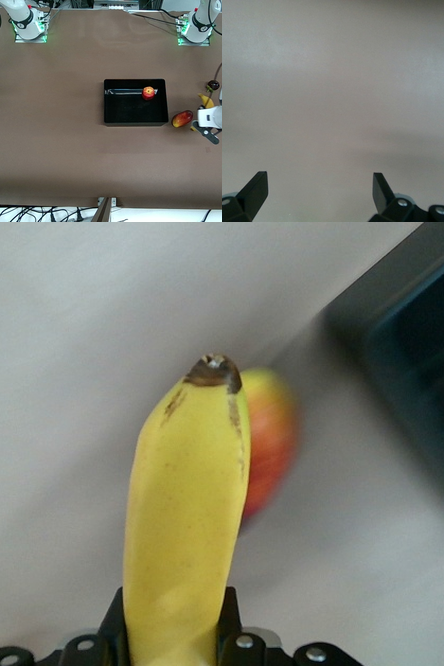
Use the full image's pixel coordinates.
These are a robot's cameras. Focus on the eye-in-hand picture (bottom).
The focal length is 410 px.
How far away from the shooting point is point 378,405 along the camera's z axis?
321 millimetres

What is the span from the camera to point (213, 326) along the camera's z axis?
0.919 ft

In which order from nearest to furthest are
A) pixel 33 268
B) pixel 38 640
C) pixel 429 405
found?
pixel 33 268 < pixel 429 405 < pixel 38 640

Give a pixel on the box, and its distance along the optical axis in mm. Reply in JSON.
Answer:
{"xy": [411, 335], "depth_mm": 302}

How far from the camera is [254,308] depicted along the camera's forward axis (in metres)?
0.28

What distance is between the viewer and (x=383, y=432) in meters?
0.33

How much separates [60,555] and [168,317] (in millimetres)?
203

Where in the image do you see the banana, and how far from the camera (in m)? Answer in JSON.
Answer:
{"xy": [183, 515], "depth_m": 0.128}

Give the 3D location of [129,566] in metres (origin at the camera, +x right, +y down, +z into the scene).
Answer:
(-0.031, 0.041, 0.135)

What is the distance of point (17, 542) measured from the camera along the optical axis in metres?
0.31

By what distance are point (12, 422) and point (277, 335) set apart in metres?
0.20

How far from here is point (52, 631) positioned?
0.35 metres

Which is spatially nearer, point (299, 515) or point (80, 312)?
point (80, 312)

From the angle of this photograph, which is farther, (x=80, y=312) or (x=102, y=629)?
(x=80, y=312)

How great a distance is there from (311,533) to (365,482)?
6.2 cm

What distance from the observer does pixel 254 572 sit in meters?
0.36

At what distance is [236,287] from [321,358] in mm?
79

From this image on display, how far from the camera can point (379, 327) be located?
29.3 centimetres

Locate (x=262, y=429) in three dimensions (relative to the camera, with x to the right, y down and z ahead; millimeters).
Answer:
(25, -8, 258)
